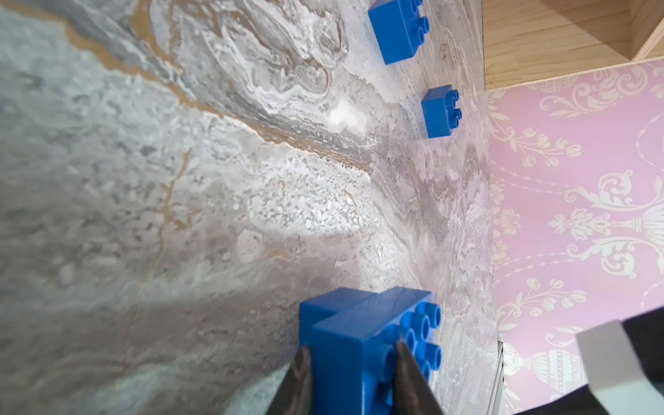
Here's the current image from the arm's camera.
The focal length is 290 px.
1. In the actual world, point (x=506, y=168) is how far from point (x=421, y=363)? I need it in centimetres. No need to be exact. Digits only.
61
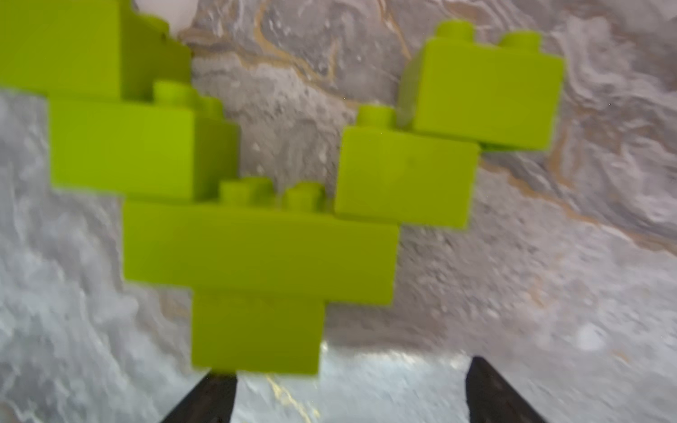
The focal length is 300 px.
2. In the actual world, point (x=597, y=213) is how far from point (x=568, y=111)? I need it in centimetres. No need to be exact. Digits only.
3
